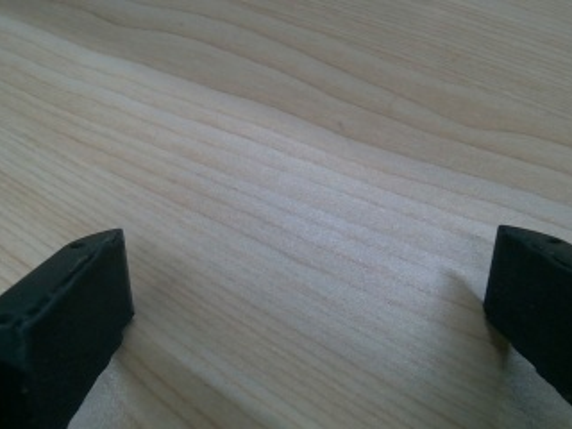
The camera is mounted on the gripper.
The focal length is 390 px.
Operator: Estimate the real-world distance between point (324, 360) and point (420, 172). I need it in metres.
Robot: Approx. 0.063 m.
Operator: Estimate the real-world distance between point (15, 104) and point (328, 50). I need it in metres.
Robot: Approx. 0.110 m.
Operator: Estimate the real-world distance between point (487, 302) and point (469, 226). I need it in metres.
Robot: Approx. 0.023 m.
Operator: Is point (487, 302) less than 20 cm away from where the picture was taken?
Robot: Yes.
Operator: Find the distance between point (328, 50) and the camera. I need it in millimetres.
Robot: Approx. 143 mm.
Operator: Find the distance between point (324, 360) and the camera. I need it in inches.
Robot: Approx. 3.7 in.
